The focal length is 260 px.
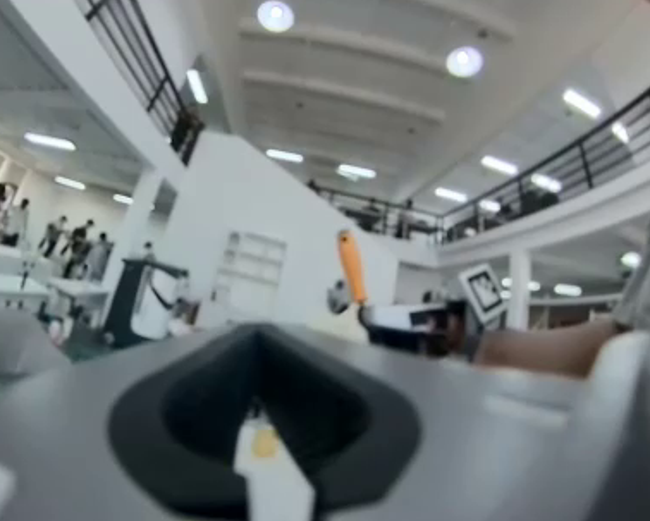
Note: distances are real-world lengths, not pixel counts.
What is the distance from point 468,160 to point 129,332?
8411 millimetres

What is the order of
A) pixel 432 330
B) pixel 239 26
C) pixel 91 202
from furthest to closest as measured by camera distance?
pixel 91 202 > pixel 239 26 > pixel 432 330

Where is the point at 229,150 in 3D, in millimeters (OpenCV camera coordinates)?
(-1596, -1875, 3936)

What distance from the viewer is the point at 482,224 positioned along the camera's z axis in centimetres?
524.6

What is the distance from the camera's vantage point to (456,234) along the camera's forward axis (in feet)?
19.79

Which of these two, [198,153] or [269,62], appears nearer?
[198,153]

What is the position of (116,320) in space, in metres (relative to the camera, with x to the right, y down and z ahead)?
(-2.141, 0.771, 2.225)

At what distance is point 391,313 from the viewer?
0.32 meters

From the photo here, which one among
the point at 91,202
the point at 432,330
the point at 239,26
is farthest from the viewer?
the point at 91,202

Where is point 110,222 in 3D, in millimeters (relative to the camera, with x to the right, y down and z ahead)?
(-4669, -630, 4425)

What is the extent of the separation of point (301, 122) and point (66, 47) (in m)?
6.43

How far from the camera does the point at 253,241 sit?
383.2 centimetres

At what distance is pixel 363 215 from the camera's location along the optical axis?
6.07 m

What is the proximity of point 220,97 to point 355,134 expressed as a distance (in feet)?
13.29

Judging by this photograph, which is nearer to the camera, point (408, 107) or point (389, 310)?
point (389, 310)

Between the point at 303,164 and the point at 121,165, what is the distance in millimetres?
6316

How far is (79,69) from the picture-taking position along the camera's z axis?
3.470 feet

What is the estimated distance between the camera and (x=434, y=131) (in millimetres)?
6508

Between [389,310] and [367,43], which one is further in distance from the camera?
[367,43]

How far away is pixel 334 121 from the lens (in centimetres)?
651.8

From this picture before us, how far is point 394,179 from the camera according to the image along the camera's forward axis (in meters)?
9.12

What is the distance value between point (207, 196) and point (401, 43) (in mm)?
4911

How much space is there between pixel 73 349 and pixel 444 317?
2967mm
